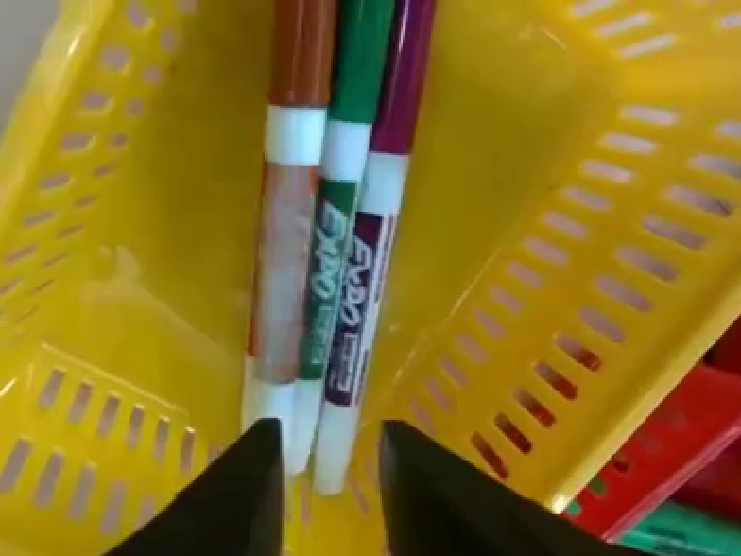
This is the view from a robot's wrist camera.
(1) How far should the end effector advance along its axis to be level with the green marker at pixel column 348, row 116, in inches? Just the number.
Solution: 1.3
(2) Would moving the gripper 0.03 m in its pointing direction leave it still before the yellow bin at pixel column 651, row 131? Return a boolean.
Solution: True
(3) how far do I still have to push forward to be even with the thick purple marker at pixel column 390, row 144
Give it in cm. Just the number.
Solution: 3.8
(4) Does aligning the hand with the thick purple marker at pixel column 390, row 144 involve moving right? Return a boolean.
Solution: True
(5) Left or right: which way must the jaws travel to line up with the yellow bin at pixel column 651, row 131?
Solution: right
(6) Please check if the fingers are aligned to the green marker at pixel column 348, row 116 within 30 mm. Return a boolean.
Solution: False
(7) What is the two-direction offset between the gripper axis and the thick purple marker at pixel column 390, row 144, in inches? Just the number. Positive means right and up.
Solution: (0.5, 2.0)
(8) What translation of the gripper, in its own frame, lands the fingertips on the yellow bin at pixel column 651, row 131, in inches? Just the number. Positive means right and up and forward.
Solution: (2.7, 2.1, 1.6)
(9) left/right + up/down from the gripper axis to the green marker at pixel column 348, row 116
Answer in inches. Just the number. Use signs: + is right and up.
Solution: (0.1, 2.2)
